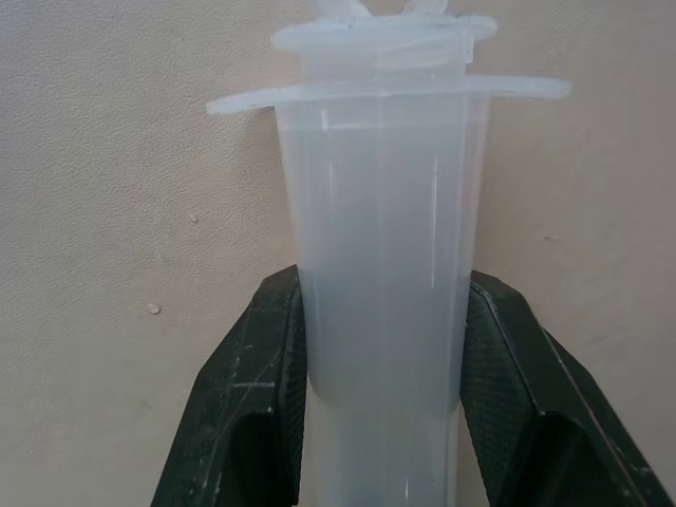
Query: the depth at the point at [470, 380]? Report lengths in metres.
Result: I'd estimate 0.079 metres.
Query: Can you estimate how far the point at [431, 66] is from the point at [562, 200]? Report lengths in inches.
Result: ~2.2 inches
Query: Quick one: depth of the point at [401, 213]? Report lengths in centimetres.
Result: About 7.1 centimetres.
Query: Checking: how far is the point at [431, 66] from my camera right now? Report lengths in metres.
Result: The camera is 0.071 metres from the point at [431, 66].
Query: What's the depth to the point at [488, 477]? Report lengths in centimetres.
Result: Looks like 6.9 centimetres.
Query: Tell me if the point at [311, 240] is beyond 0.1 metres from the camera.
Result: No
